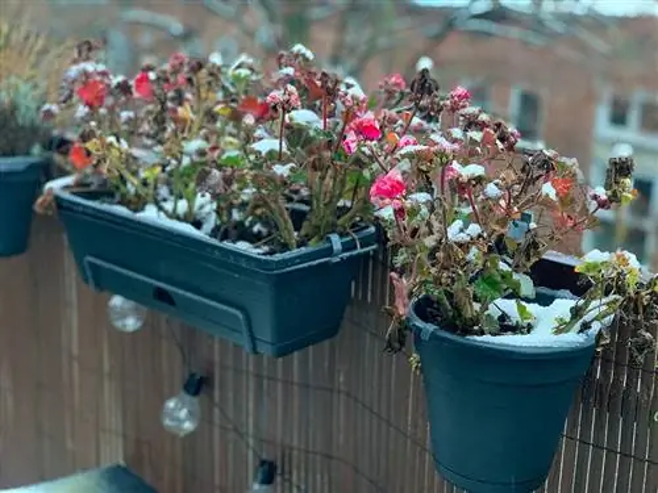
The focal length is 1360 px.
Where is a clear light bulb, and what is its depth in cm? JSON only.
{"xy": [184, 408], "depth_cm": 183.3}
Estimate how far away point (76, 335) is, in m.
2.092
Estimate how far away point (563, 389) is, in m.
1.356
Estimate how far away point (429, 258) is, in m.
1.386
